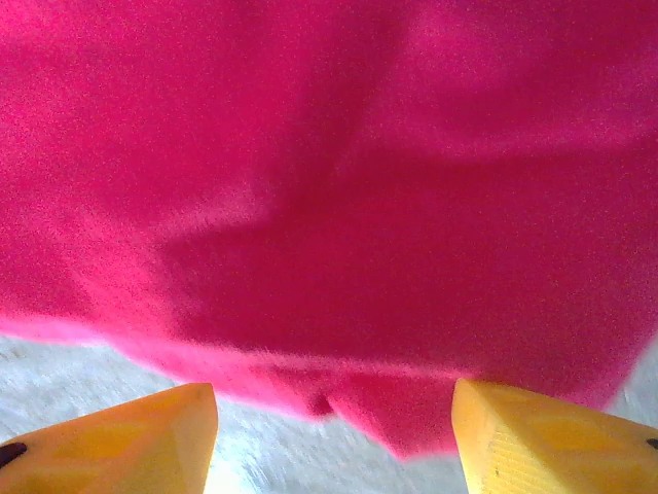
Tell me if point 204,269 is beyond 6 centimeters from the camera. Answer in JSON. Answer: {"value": true}
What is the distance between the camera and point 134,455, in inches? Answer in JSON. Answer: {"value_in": 2.4}
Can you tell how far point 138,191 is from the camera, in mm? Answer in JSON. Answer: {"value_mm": 110}
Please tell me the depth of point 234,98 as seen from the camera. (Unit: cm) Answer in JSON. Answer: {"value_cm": 9.5}
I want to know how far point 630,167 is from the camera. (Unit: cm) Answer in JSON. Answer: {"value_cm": 8.6}
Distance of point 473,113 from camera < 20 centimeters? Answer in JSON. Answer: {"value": true}
